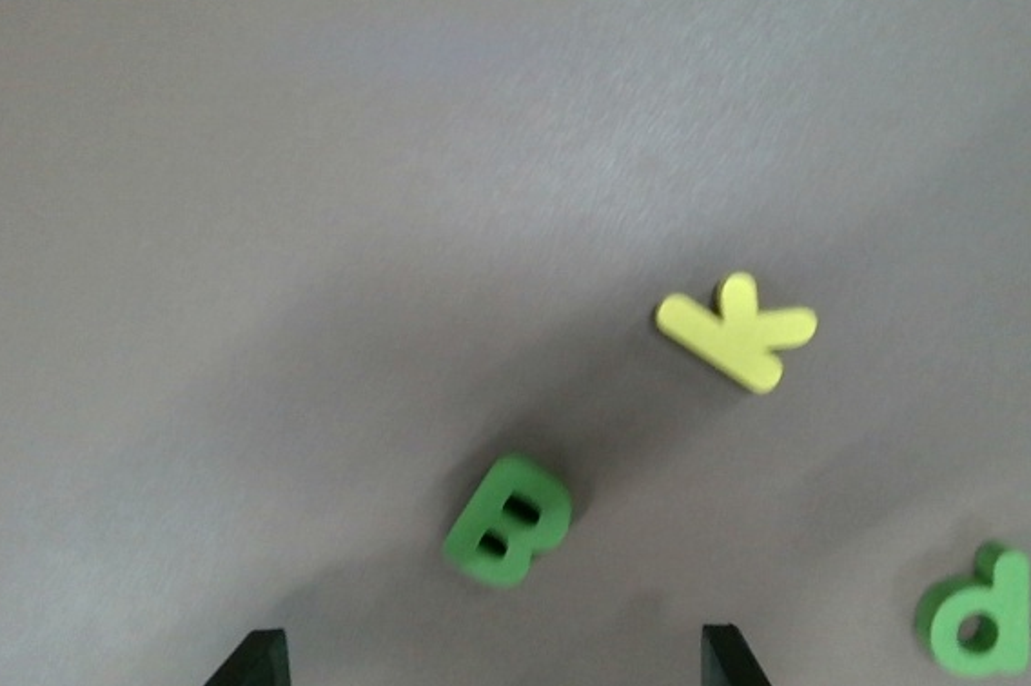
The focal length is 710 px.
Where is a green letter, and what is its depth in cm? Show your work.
Location: (516, 516)
Edges: (476, 580), (547, 473)
Size in pixels = sqrt((547 - 476)^2 + (580 - 473)^2) = 128 px
Real size: about 3.3 cm
Depth = focal length * real size / size in pixels = 710 * 3.3 / 128 = 18.3 cm
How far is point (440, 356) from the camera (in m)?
0.18
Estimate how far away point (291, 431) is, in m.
0.18
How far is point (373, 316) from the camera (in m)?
0.18
